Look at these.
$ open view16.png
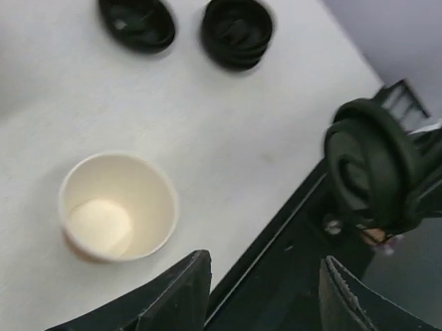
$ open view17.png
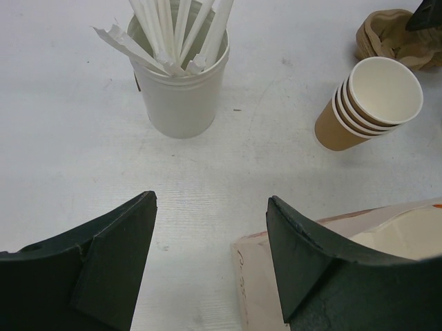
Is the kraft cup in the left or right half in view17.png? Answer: right
